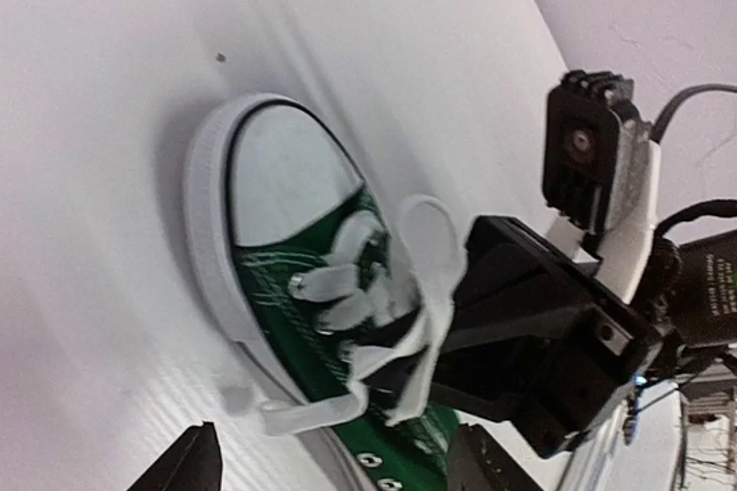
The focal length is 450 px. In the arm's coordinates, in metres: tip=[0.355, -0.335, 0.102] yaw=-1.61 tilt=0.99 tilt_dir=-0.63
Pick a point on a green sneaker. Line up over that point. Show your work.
Green sneaker: at (294, 250)
Where the gripper would land: (187, 404)
Offset right in the image ≈ 0.020 m
Offset up in the image ≈ 0.058 m
Image right, in the arm's axes = (cos(yaw), sin(yaw)) = (cos(-1.61), sin(-1.61)) = (-0.039, -0.999)
Image up, in the arm's axes = (-sin(yaw), cos(yaw)) = (0.999, -0.039)
Move = offset right * image right + offset up * image up = 0.020 * (-0.039, -0.999) + 0.058 * (0.999, -0.039) = (0.057, -0.022) m
Target = tip + move = (0.355, -0.335) + (0.057, -0.022) = (0.412, -0.357) m
Length of the move = sqrt(0.057^2 + (-0.022)^2) = 0.061 m
Lined up to begin with (within 0.02 m)? 0.061 >= 0.02, so no
